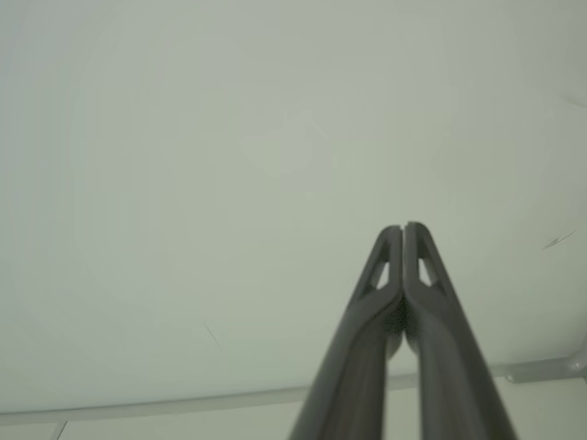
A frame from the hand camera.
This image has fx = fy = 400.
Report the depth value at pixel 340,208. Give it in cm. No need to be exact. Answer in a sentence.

From the viewpoint of this photo, pixel 340,208 is 62 cm away.

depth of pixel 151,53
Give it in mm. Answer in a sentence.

Pixel 151,53 has a depth from the camera of 517 mm.

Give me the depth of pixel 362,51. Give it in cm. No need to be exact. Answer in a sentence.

Pixel 362,51 has a depth from the camera of 48 cm.

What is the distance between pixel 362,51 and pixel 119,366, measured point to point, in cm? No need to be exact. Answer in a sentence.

The distance separating pixel 362,51 and pixel 119,366 is roughly 77 cm.

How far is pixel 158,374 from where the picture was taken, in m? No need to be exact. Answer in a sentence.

Pixel 158,374 has a depth from the camera of 0.90 m.

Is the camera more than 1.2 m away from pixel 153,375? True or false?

false

